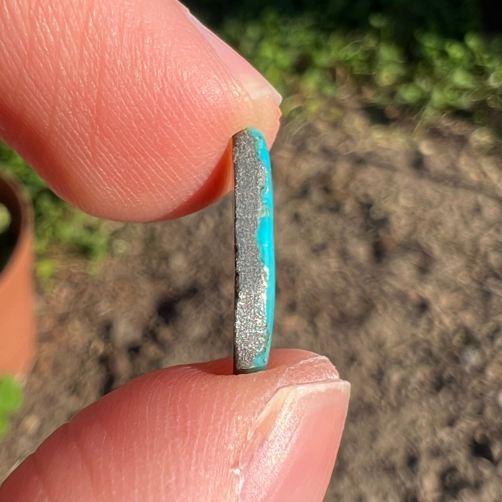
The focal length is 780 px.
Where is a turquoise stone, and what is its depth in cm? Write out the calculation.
Position in the image: (253, 253)
Opposite edges: (251, 128), (253, 371)
Apparent span = √((253 − 251)² + (371 − 128)²) = 243 px
True span ≈ 1.7 cm
Distance from the camera = focal length × true span ÷ apparent span = 780 × 1.7 ÷ 243 = 5.5 cm
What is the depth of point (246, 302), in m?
0.05
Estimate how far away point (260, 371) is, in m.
0.06
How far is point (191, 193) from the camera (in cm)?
6.6
